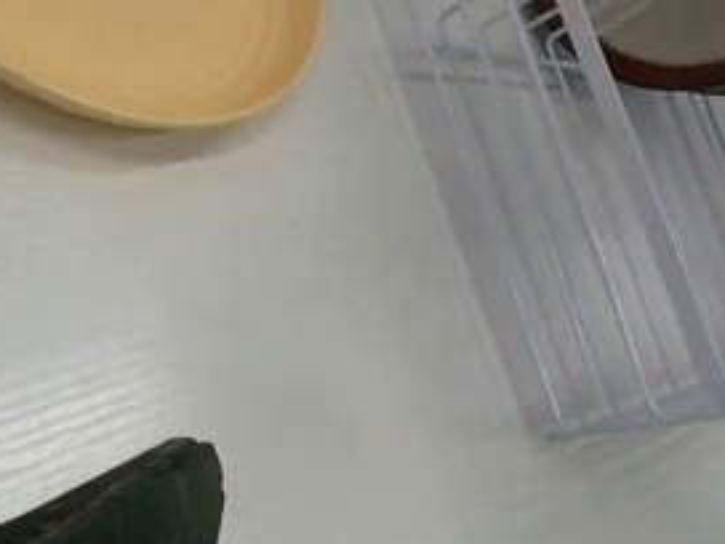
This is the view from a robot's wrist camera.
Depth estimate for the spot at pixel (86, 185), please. 0.376 meters
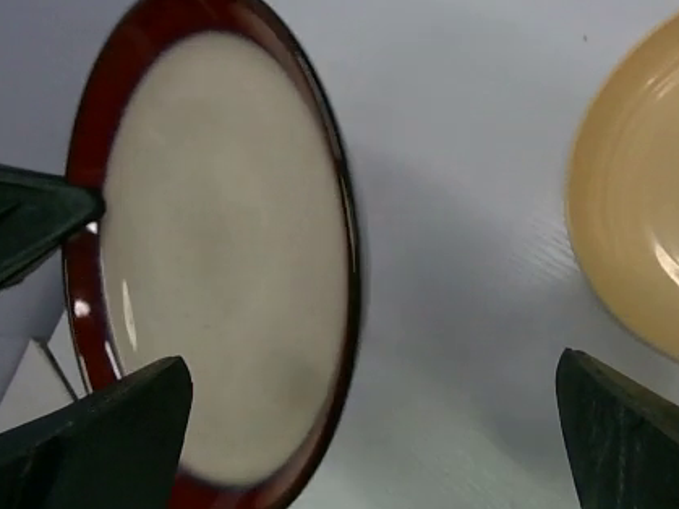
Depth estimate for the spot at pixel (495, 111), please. 0.410 meters
